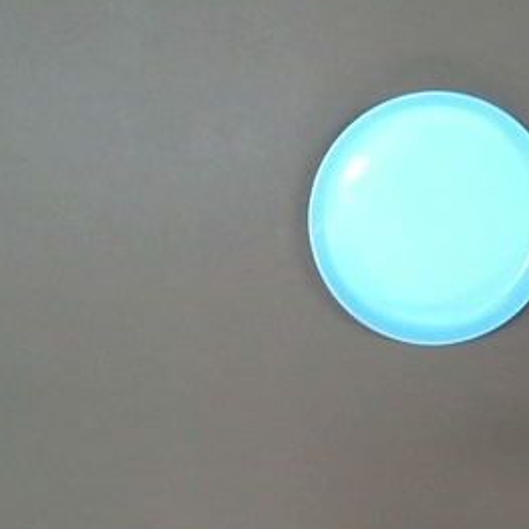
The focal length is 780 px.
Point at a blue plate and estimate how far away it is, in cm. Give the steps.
Pixel: (435, 212)
Edges: (346, 129), (524, 307)
Apparent span = √((524 - 346)² + (307 - 129)²) = 252 px
True span ≈ 18.7 cm
Distance from the camera = focal length × true span / apparent span = 780 × 18.7 / 252 = 57.9 cm
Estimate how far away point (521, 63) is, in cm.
57.2
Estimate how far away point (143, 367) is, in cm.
62.9
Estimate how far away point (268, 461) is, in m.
0.636
